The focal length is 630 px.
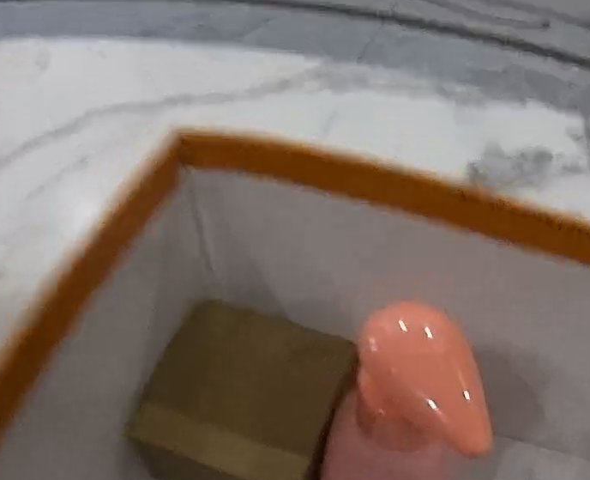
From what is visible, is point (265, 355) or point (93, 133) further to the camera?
point (93, 133)

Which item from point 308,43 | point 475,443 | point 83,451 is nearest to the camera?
point 475,443

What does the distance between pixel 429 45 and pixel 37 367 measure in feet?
4.16

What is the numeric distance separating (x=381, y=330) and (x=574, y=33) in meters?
1.45

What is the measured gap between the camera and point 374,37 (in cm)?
131.4

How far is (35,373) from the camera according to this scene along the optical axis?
0.15m

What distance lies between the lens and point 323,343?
8.24 inches

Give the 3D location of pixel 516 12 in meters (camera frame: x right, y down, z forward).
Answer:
(0.508, -0.564, 1.410)

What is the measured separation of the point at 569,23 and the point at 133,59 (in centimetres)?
126.4

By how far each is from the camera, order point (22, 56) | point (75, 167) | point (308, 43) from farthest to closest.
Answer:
point (308, 43), point (22, 56), point (75, 167)

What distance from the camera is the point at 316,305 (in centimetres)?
21.0

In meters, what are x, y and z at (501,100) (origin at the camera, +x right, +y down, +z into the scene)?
(0.131, -0.095, 0.400)

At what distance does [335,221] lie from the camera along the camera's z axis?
18.5cm

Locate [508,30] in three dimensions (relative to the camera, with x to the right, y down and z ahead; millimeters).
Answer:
(463, -489, 1342)

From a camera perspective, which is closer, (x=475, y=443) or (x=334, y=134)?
(x=475, y=443)

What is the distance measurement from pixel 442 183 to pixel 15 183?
0.949 feet

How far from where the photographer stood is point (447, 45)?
50.76 inches

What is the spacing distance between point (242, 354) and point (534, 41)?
1321 mm

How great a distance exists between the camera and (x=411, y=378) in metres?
0.14

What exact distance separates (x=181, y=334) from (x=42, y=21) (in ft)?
5.21

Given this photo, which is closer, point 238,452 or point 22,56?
point 238,452

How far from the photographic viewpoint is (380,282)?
193mm

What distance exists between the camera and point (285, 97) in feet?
1.33
